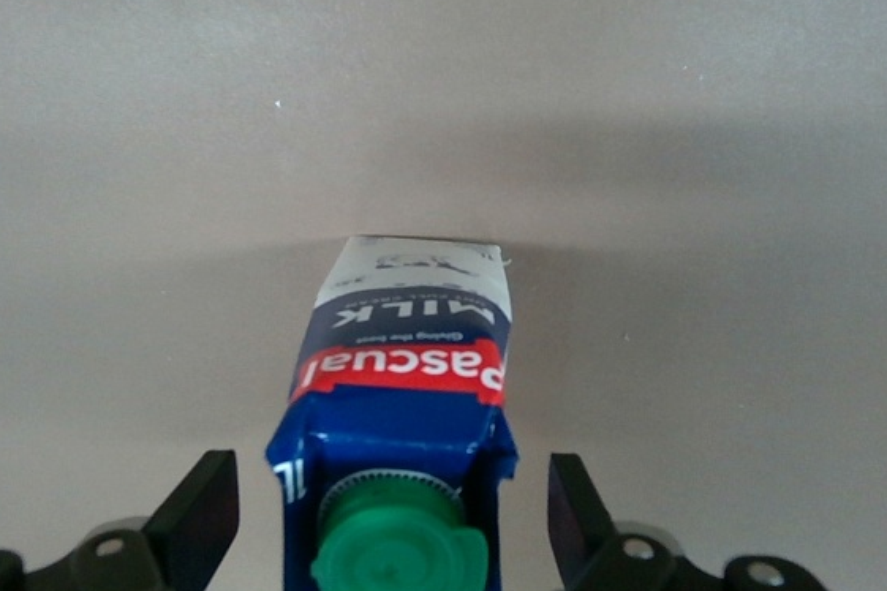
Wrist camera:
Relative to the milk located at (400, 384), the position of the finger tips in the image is lower.
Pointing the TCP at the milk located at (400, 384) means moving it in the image up.
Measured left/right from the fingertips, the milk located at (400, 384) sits 0.004 m right.
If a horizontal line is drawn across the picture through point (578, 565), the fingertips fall above it.
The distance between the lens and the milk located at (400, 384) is 0.137 m.
